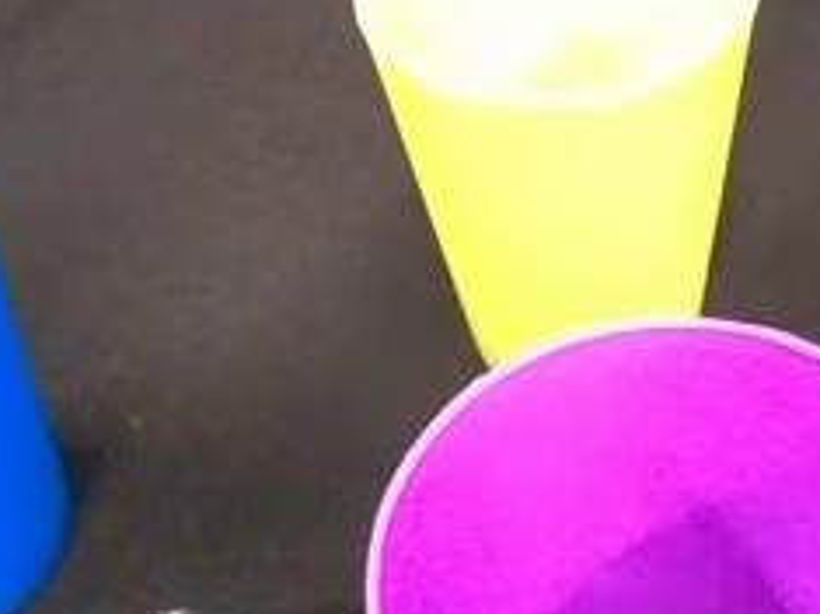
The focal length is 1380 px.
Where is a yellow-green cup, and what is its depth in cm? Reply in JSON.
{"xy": [560, 15], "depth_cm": 24.9}
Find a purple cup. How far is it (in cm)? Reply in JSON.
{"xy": [682, 580], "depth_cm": 18.7}
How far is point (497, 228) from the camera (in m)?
0.22
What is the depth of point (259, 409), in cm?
26.0
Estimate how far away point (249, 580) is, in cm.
23.3
